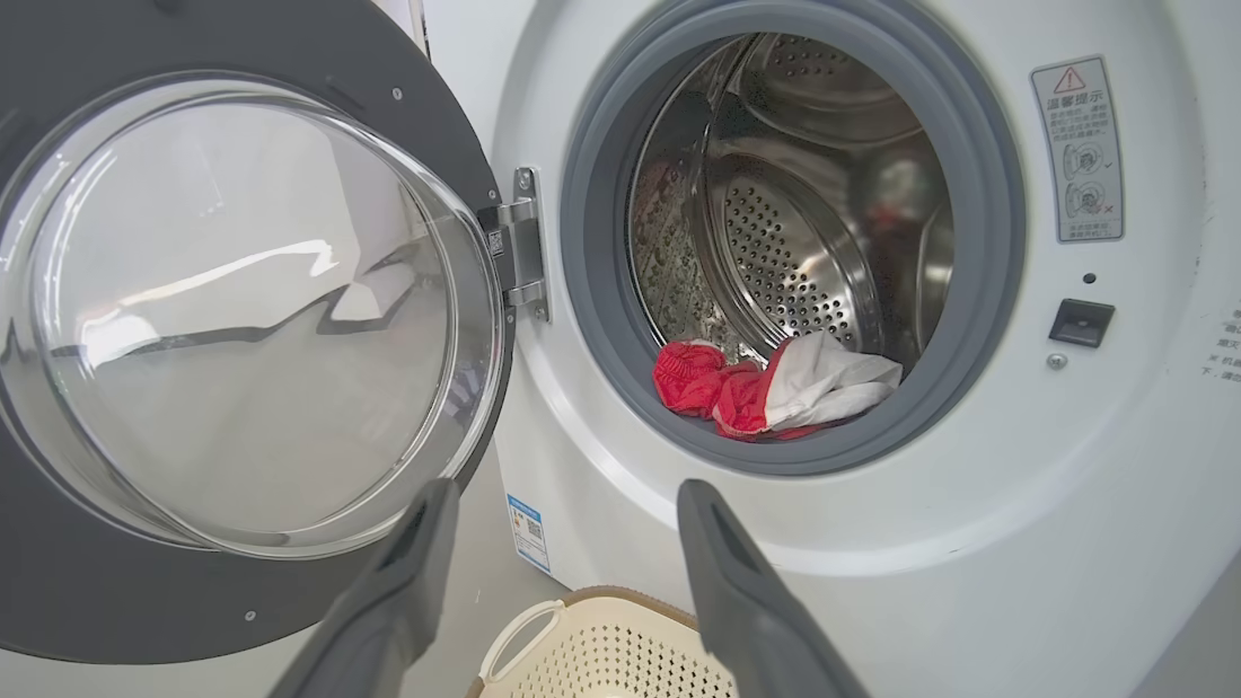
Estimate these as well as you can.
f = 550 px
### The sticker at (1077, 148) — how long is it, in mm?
Roughly 82 mm at its longest.

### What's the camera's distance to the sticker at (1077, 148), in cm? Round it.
24 cm or so.

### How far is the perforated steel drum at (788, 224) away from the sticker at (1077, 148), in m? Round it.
0.48 m or so.

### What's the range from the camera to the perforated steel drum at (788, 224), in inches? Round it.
27 in or so.

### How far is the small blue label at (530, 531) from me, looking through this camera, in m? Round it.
Looks like 0.73 m.

